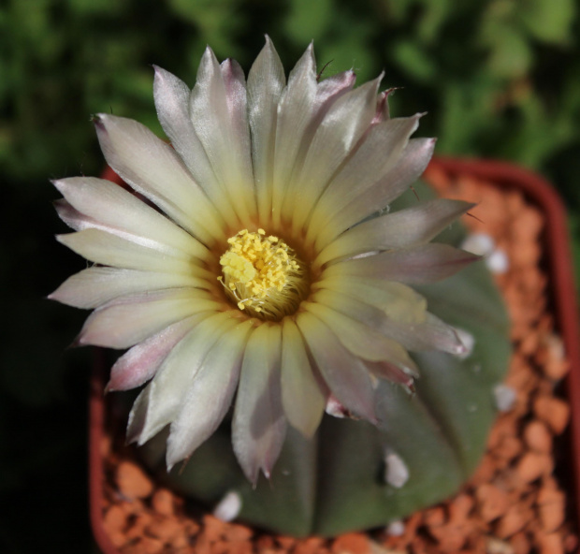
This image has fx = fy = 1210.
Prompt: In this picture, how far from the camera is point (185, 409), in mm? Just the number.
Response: 156

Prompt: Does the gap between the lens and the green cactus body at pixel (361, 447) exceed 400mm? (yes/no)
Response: no

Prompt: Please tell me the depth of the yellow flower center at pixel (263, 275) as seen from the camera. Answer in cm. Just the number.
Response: 18

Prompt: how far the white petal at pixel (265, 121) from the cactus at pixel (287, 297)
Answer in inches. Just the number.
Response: 1

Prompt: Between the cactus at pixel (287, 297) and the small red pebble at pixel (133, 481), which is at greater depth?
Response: small red pebble

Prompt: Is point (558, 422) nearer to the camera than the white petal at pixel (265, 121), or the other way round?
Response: white petal at pixel (265, 121)

